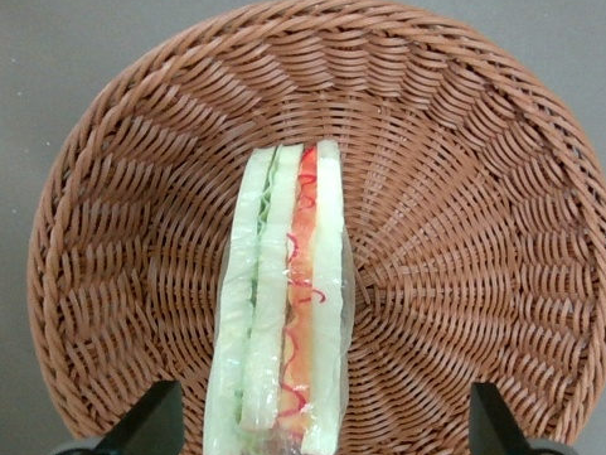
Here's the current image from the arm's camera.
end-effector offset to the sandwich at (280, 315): 2 centimeters left, 1 centimeter up and 3 centimeters forward
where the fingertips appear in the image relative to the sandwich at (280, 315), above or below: below
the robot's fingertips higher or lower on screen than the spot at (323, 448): higher
